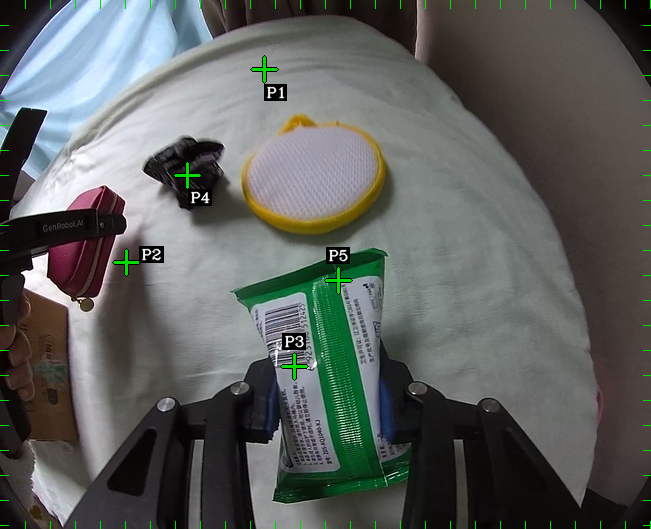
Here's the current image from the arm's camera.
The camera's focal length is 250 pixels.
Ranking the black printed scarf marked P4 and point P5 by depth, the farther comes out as the black printed scarf marked P4.
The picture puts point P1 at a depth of 10.7 inches.
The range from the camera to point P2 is 7.0 inches.
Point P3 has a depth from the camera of 3.4 inches.
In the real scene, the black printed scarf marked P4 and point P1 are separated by 10.1 inches, point to point.
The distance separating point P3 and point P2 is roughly 7.9 inches.
